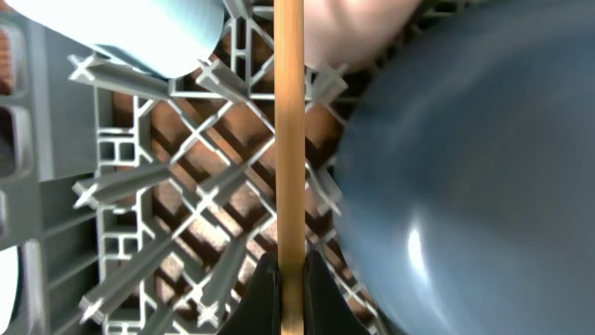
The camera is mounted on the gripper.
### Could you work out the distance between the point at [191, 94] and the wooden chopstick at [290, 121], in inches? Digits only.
5.6

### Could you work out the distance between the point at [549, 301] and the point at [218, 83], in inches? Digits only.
6.7

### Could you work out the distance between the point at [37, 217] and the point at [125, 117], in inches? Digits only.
3.3

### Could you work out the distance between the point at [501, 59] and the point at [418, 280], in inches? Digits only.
3.8

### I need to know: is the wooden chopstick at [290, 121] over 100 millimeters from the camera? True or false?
False

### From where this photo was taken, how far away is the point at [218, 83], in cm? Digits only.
13.2

